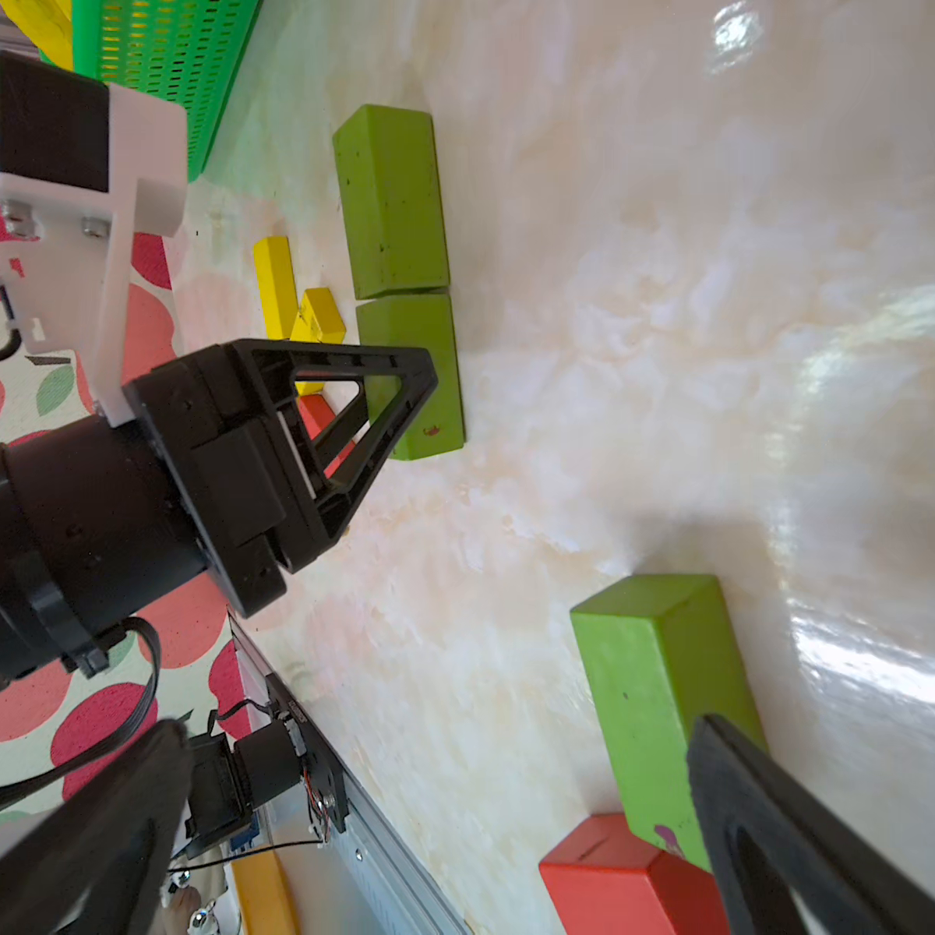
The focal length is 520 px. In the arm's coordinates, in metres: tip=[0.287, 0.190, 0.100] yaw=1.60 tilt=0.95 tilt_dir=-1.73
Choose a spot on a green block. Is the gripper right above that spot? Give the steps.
Green block: at (654, 634)
Where the gripper would land: (653, 614)
Gap right in the picture ≈ 0.003 m
Gap up in the picture ≈ -0.002 m
Picture right, in the arm's axes = (cos(yaw), sin(yaw)) = (cos(1.60), sin(1.60)) = (-0.029, 1.000)
Picture up, in the arm's axes = (-sin(yaw), cos(yaw)) = (-1.000, -0.029)
Move = gap right × picture right + gap up × picture up = 0.003 × (-0.029, 1.000) + (-0.002) × (-1.000, -0.029) = (0.002, 0.003) m
Target = tip + move = (0.287, 0.190) + (0.002, 0.003) = (0.289, 0.193) m
Distance to move = √(0.002² + 0.003²) = 0.004 m
Lined up (within 0.02 m)? 0.004 < 0.02, so yes
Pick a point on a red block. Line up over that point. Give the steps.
Red block: at (618, 884)
Where the gripper would land: (653, 614)
Gap right in the picture ≈ 0.001 m
Gap up in the picture ≈ -0.087 m
Picture right, in the arm's axes = (cos(yaw), sin(yaw)) = (cos(1.60), sin(1.60)) = (-0.029, 1.000)
Picture up, in the arm's axes = (-sin(yaw), cos(yaw)) = (-1.000, -0.029)
Move = gap right × picture right + gap up × picture up = 0.001 × (-0.029, 1.000) + (-0.087) × (-1.000, -0.029) = (0.087, 0.004) m
Target = tip + move = (0.287, 0.190) + (0.087, 0.004) = (0.374, 0.194) m
Distance to move = √(0.087² + 0.004²) = 0.087 m
Lined up already (within 0.02 m)? 0.087 ≥ 0.02, so no
